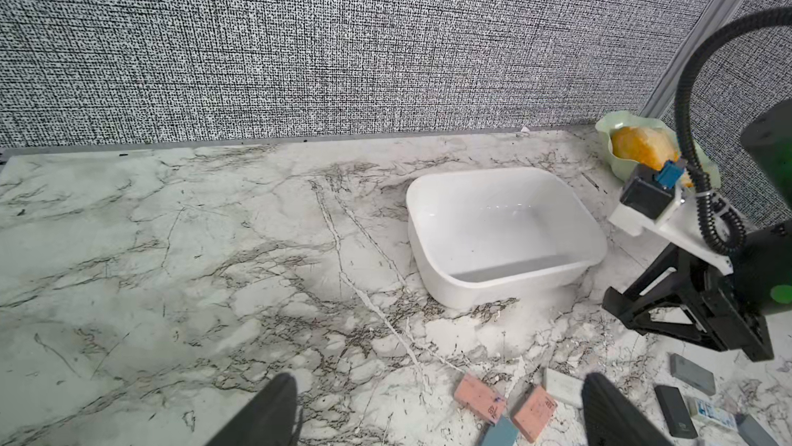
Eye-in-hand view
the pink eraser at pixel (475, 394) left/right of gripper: Right
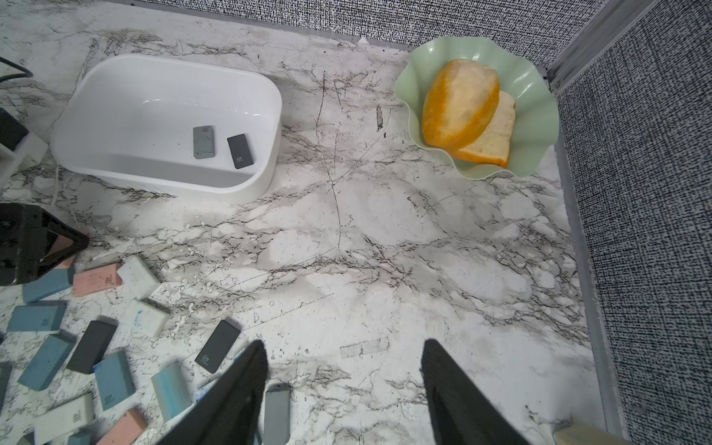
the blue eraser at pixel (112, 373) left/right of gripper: Left
